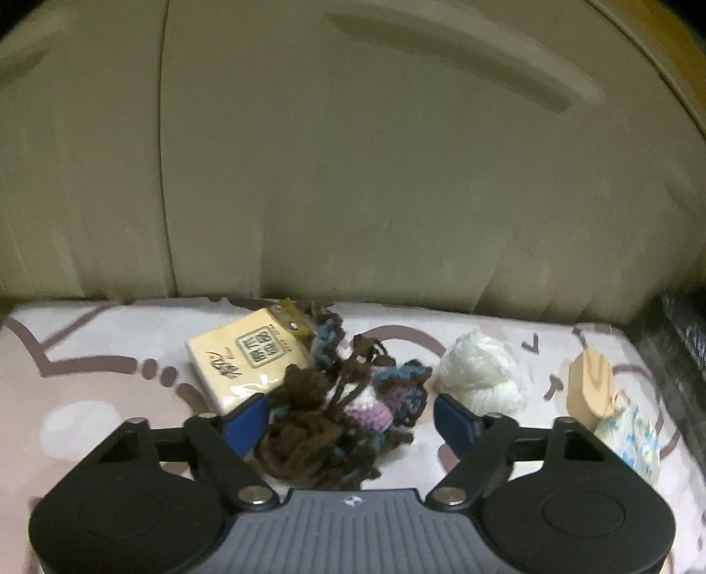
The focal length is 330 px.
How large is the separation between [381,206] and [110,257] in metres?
0.20

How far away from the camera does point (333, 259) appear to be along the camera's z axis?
220mm

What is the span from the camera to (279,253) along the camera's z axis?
0.21 meters

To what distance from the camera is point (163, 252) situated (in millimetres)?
190

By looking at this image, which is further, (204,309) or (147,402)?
(204,309)

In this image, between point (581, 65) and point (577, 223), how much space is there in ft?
0.41

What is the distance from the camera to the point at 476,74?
142mm

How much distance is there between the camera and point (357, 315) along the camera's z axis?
0.23 metres

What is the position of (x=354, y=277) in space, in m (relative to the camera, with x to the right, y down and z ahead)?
(-0.005, -0.018, 0.232)

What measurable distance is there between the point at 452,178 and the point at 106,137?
0.714 feet

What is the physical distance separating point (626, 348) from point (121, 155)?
1.590ft

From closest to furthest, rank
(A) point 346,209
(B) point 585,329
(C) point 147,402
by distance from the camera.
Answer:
(C) point 147,402 → (A) point 346,209 → (B) point 585,329

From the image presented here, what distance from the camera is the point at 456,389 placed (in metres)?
0.18

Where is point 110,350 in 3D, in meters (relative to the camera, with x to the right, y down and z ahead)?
(-0.157, 0.030, 0.157)

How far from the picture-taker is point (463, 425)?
0.324 feet

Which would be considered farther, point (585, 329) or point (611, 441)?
point (585, 329)

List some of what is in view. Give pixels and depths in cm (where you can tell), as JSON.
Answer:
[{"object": "floral pouch", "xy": [632, 441]}, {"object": "white yarn ball", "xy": [483, 375], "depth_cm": 17.2}, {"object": "cream paper packet", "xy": [244, 362], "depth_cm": 17.0}, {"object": "wooden block", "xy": [588, 386], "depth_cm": 20.8}, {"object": "patterned mat", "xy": [111, 367], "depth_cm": 14.9}]

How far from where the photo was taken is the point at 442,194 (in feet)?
0.64
